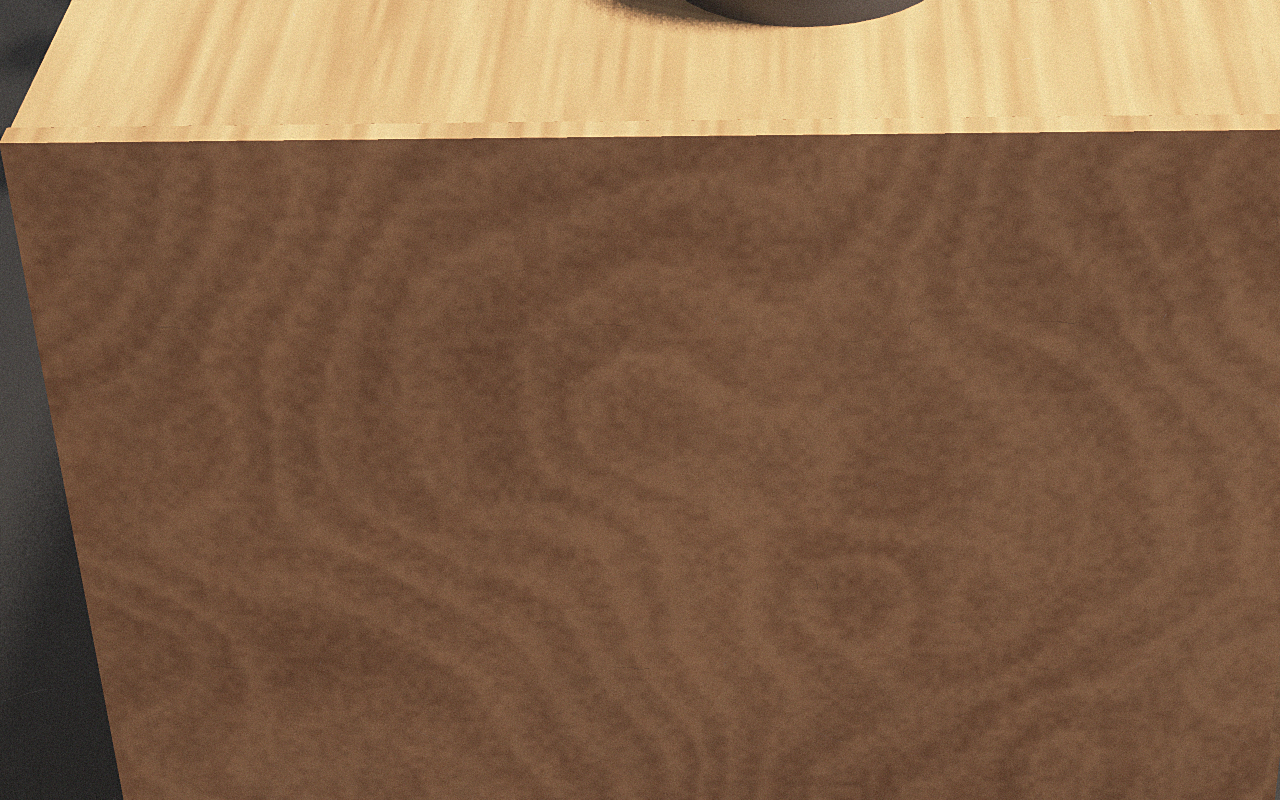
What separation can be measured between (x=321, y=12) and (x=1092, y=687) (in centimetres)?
23.2

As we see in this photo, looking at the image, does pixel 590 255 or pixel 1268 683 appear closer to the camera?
pixel 590 255

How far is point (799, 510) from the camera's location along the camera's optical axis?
0.622 meters

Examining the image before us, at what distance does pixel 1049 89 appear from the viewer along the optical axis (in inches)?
22.90

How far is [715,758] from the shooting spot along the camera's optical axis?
0.664m

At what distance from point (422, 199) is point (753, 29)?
0.084m

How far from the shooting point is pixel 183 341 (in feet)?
1.983

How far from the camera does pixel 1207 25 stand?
0.603 meters

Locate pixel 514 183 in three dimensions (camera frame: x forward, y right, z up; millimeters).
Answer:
(579, -26, 44)

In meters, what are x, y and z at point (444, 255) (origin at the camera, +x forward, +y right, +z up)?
(0.589, -0.041, 0.030)

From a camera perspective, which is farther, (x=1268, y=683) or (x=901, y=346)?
(x=1268, y=683)

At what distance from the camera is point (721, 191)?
577 millimetres

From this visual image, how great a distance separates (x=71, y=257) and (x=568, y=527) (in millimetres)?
124

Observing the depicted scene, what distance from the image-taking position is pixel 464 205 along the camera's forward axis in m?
0.582

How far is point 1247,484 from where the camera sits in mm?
612

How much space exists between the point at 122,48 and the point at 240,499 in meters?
0.102

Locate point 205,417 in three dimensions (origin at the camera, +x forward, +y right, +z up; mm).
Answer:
(615, -95, -4)

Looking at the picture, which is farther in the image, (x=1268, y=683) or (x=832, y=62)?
(x=1268, y=683)

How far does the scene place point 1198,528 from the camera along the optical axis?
24.38 inches

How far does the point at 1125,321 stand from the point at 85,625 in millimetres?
572

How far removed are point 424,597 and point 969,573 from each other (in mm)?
123
